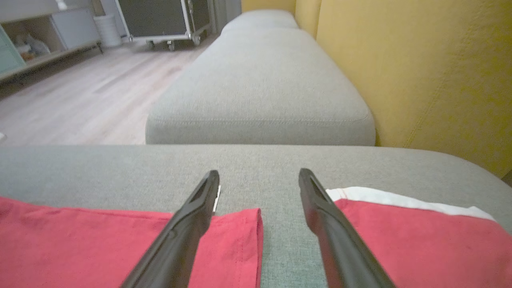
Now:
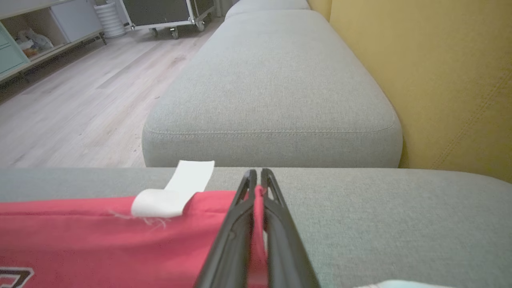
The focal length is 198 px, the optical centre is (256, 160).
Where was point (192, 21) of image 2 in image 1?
[188, 36]
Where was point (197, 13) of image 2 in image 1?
[194, 28]
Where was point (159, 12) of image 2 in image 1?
[157, 26]
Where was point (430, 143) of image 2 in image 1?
[397, 132]
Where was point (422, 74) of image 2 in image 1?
[388, 76]
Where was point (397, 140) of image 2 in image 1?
[370, 130]
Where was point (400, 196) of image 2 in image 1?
[366, 159]
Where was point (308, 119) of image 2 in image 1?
[295, 110]
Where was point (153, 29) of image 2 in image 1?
[150, 42]
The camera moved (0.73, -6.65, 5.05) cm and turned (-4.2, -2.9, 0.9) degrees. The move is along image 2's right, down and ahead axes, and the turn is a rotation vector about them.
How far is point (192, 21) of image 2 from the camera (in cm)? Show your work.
In image 1: (188, 36)
Lens distortion: small
Corrected for the turn = (188, 36) rotated by (4.2, 2.9, -0.9) degrees = (194, 18)
Parallax in y = 18 - 21 = -3 px, too small to triangulate
Depth by eye ≈ 198.0 cm
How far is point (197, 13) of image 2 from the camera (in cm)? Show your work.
In image 1: (194, 28)
Lens distortion: small
Corrected for the turn = (194, 28) rotated by (4.2, 2.9, -0.9) degrees = (200, 9)
Parallax in y = 9 - 13 = -4 px, too small to triangulate
Depth by eye ≈ 204.8 cm
